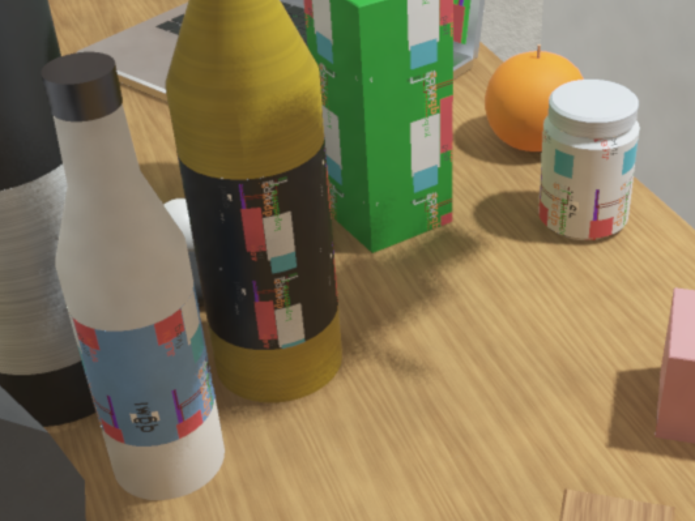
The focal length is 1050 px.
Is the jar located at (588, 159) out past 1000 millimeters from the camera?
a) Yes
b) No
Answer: b
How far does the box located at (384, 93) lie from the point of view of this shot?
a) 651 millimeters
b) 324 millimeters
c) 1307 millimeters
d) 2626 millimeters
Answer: a
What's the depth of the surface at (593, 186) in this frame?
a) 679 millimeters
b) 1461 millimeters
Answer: a
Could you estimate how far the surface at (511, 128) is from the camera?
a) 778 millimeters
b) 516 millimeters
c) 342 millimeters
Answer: a
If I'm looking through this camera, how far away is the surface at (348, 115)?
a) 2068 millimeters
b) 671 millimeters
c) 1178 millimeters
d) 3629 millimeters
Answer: b
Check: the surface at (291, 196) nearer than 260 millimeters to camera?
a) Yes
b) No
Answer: b
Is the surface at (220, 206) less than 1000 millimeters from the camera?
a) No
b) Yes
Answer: b
